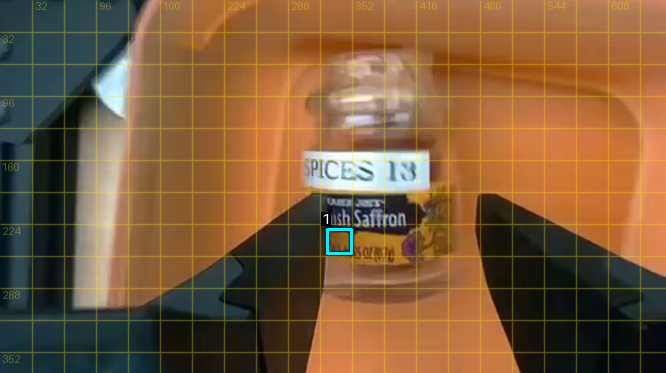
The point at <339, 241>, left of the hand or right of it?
Left

